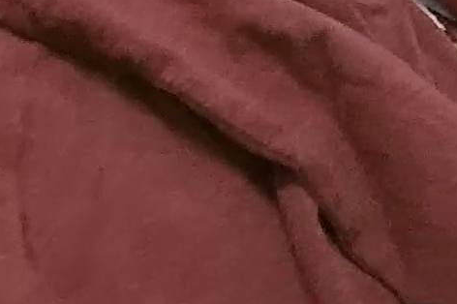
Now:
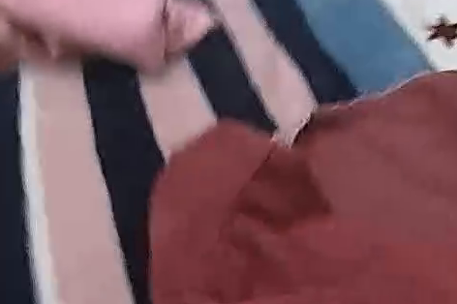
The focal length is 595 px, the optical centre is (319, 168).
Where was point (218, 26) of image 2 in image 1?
out of view
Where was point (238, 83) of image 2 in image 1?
out of view
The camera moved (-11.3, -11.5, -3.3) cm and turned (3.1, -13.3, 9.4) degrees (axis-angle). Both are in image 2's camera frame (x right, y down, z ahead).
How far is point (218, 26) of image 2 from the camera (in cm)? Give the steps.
Match in image 1: out of view, so can't triangulate
Depth by eye: about 38.1 cm
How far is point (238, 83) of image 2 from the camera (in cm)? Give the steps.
Match in image 1: out of view, so can't triangulate
Depth by eye: about 34.1 cm
